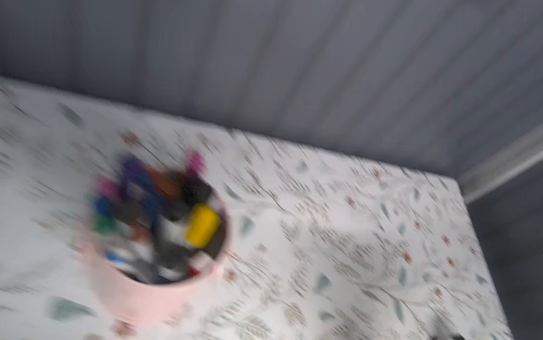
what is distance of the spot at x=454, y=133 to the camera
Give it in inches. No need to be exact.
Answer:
21 inches
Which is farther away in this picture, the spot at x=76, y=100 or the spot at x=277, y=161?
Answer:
the spot at x=277, y=161
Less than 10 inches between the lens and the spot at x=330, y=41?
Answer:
no
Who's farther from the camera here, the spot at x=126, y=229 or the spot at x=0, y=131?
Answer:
the spot at x=0, y=131
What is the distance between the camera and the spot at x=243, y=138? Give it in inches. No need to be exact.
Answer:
19 inches
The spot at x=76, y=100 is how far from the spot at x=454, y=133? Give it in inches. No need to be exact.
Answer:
21 inches
